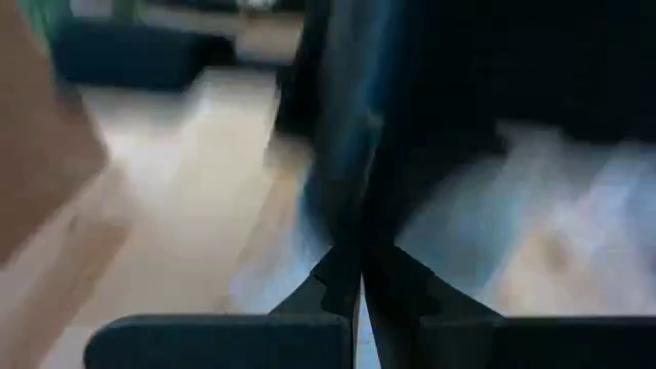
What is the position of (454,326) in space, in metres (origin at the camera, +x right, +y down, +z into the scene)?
(0.017, 0.019, 0.046)

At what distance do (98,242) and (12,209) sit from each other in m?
0.06

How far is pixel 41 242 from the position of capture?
0.26 m

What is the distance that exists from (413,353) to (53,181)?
0.978ft

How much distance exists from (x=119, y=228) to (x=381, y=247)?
0.863 feet

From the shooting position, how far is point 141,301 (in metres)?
0.23

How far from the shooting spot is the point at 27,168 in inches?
9.02

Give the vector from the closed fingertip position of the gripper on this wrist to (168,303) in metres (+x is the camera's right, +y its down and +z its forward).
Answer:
(-0.126, 0.064, 0.127)

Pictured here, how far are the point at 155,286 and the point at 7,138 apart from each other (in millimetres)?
135

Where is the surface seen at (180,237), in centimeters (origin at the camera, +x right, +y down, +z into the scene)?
(-12.4, 4.1, 27.4)

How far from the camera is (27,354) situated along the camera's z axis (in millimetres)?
207

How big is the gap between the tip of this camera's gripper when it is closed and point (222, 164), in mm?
258

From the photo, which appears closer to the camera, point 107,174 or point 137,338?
point 137,338

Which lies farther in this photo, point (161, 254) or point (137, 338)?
point (161, 254)

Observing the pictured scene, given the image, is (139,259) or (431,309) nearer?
(431,309)

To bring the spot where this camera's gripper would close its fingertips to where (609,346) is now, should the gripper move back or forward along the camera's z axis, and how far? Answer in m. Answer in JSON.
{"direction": "back", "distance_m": 0.074}

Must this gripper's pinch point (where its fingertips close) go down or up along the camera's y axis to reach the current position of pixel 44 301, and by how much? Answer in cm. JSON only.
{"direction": "down", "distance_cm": 6.0}

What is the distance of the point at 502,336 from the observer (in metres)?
0.04

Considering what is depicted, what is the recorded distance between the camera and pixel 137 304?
23.3 cm

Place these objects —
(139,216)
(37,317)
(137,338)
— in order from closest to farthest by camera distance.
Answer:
(137,338), (37,317), (139,216)

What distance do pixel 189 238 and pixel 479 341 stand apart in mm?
272

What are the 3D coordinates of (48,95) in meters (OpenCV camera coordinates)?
(-0.200, -0.065, 0.232)

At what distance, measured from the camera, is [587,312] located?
0.851 feet

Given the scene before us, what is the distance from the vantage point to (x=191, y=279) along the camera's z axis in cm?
25.0

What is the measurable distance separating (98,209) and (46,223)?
3.6 centimetres

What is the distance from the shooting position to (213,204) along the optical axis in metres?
0.30

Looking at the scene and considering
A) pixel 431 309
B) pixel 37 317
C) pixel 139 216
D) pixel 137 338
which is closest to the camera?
pixel 137 338
